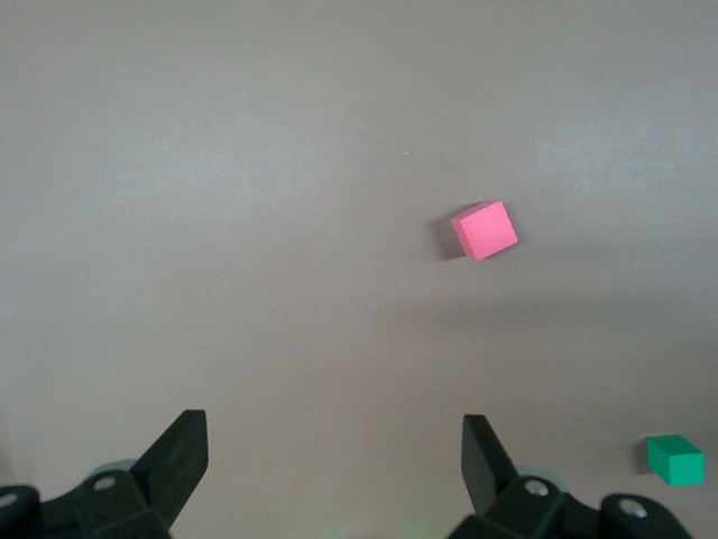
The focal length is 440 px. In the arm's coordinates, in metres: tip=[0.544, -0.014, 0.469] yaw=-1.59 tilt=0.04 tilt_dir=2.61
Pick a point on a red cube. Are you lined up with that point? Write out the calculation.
Red cube: pixel (485, 229)
Where the gripper would land: (361, 278)
Error right in the image ≈ 0.163 m
Error up in the image ≈ 0.069 m
Image right, in the arm's axes = (cos(yaw), sin(yaw)) = (cos(-1.59), sin(-1.59)) = (-0.019, -1.000)
Image up, in the arm's axes = (-sin(yaw), cos(yaw)) = (1.000, -0.019)
Move = error right * image right + error up * image up = 0.163 * (-0.019, -1.000) + 0.069 * (1.000, -0.019) = (0.066, -0.164) m
New position = tip + move = (0.544, -0.014) + (0.066, -0.164) = (0.610, -0.178) m
Length of the move = sqrt(0.066^2 + (-0.164)^2) = 0.177 m
Lined up (within 0.02 m)? 0.177 >= 0.02, so no
